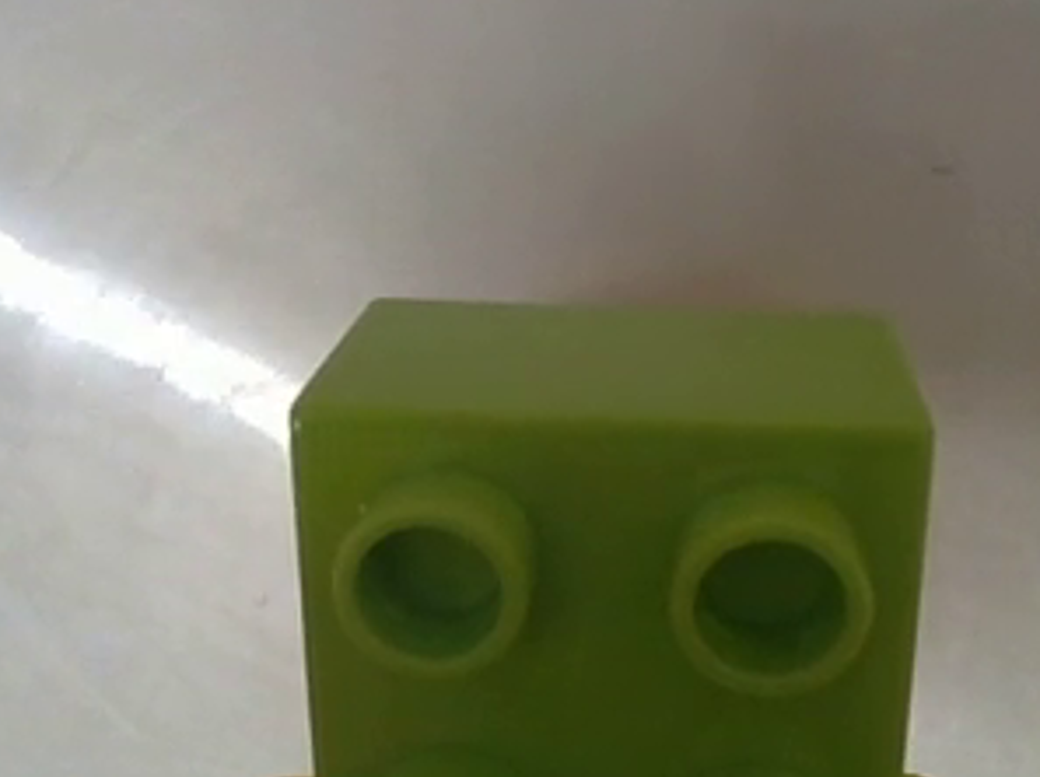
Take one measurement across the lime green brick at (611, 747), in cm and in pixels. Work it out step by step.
Physical span ~ 3.2 cm
Opposite edges: (316, 747), (901, 747)
Span in pixels = 901 - 316 = 585 px
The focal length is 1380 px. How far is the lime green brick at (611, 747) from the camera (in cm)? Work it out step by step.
Depth = focal length * physical span / span in pixels = 1380 * 3.2 / 585 = 7.5 cm
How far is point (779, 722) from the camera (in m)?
0.074
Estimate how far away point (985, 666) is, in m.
0.133
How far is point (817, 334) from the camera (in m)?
0.084
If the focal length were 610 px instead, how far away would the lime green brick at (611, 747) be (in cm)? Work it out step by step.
Depth = focal length * physical span / span in pixels = 610 * 3.2 / 585 = 3.3 cm
